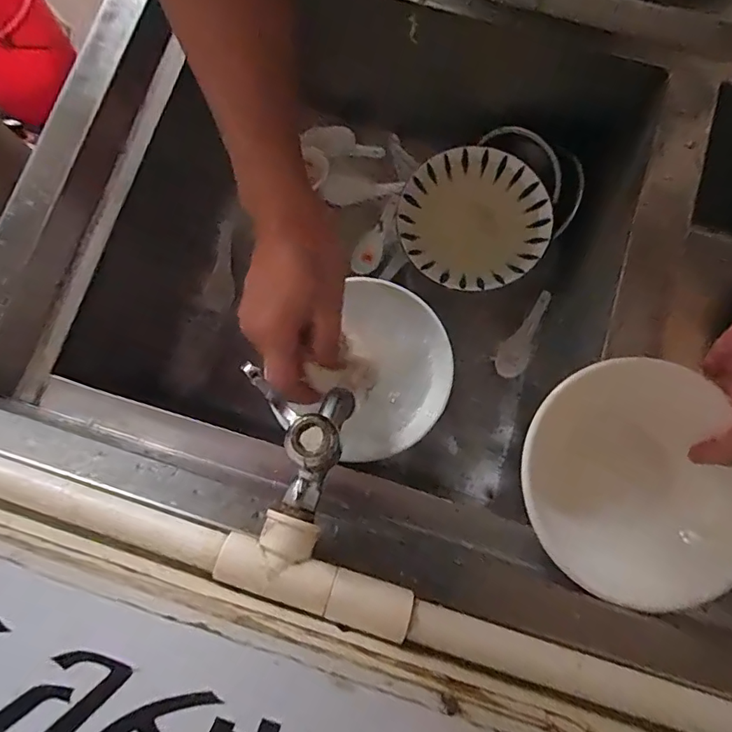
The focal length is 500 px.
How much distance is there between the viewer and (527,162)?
24.58 inches

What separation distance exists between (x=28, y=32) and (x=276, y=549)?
1.326 meters

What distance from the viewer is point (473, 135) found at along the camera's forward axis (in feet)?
2.306

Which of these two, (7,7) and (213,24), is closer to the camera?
(213,24)

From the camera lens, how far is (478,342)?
26.48 inches

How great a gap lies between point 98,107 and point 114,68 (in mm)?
40

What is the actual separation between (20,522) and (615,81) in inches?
29.15

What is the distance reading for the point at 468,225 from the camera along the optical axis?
66.9cm

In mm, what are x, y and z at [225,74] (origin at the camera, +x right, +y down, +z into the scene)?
(-93, -194, 329)

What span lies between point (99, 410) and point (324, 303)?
8.82 inches

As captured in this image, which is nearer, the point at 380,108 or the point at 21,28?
the point at 380,108

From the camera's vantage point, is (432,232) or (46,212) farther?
(432,232)

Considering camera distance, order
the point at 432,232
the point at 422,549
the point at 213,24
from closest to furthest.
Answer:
1. the point at 213,24
2. the point at 422,549
3. the point at 432,232

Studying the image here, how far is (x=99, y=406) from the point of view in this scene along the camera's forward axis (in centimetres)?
43.4

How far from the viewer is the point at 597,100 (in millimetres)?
630

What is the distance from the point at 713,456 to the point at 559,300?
291mm

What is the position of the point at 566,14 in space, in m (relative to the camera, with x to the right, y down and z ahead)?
(0.206, -0.361, 0.505)

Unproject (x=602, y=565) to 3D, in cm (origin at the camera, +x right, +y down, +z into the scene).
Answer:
(18.5, 15.5, 39.8)

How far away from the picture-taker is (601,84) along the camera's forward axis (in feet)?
2.036

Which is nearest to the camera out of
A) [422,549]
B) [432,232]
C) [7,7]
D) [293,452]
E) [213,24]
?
[293,452]

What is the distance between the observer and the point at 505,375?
2.125 ft

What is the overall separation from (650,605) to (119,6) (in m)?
0.665

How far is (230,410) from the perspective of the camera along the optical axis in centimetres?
67.1
